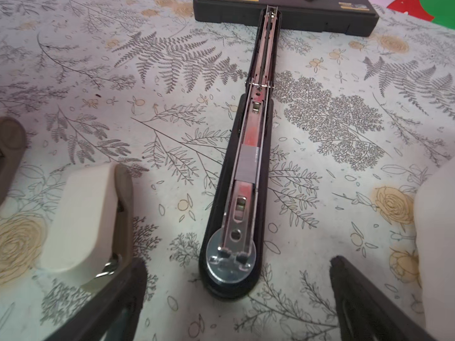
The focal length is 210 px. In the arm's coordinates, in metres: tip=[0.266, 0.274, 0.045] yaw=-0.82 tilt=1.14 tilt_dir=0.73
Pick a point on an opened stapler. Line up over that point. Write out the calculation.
Opened stapler: at (228, 201)
Spot straight below the gripper: (233, 280)
Offset right in the picture ≈ -0.005 m
Offset up in the picture ≈ 0.032 m
Picture right, in the arm's axes = (cos(yaw), sin(yaw)) = (cos(-0.82), sin(-0.82)) = (0.682, -0.731)
Picture up, in the arm's axes = (-sin(yaw), cos(yaw)) = (0.731, 0.682)
Move = offset right × picture right + offset up × picture up = -0.005 × (0.682, -0.731) + 0.032 × (0.731, 0.682) = (0.020, 0.025) m
Goal = tip + move = (0.266, 0.274) + (0.020, 0.025) = (0.286, 0.299) m
Length of the move = √(0.020² + 0.025²) = 0.032 m
Lined up to begin with (within 0.02 m)? 0.032 ≥ 0.02, so no
